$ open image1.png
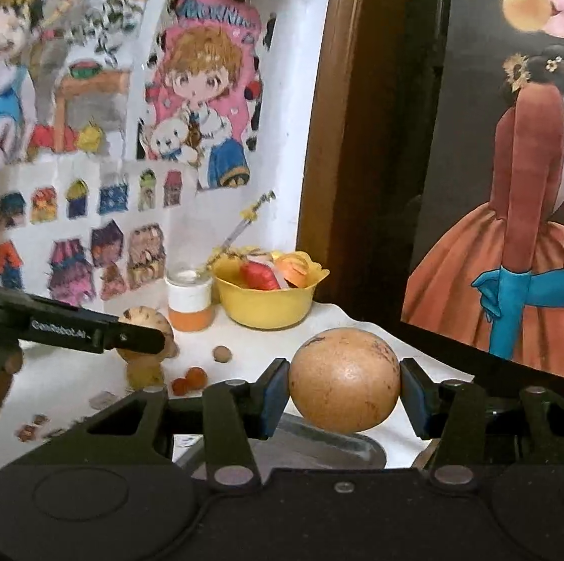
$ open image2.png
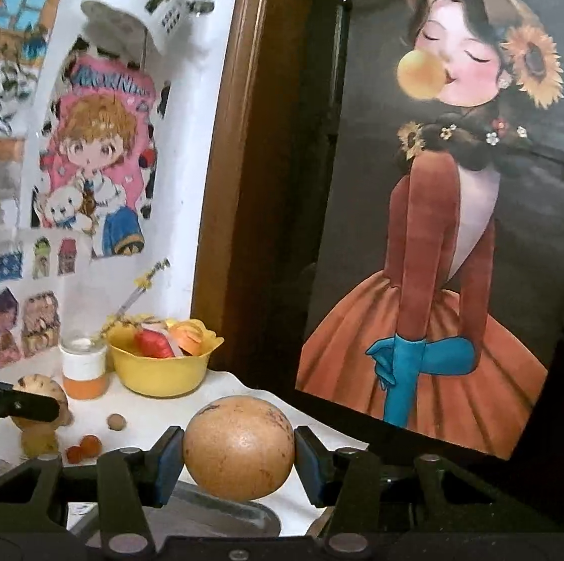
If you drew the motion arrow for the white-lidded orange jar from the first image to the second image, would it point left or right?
left
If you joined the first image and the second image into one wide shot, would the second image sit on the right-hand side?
yes
